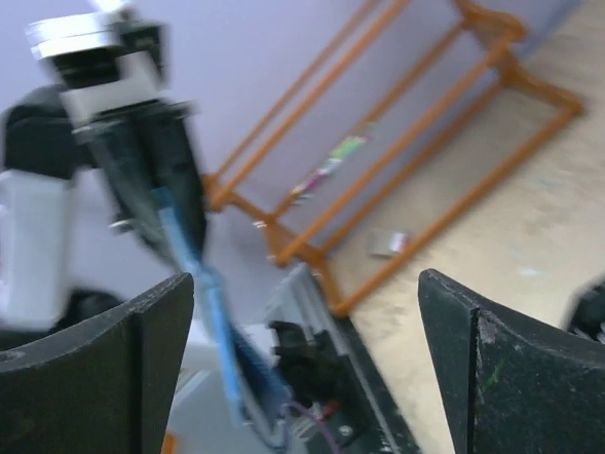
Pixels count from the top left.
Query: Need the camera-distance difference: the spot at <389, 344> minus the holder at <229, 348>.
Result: 377 mm farther.
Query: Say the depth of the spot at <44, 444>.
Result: About 67 mm from the camera.
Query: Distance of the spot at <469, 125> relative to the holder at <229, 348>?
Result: About 651 mm, straight-line.
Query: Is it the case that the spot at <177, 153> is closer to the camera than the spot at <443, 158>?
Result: yep
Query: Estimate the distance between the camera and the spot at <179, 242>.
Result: Roughly 259 mm.
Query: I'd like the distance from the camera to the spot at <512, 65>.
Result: Its depth is about 629 mm.
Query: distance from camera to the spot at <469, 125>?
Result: Roughly 726 mm from the viewpoint.
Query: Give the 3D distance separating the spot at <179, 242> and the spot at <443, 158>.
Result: approx 597 mm
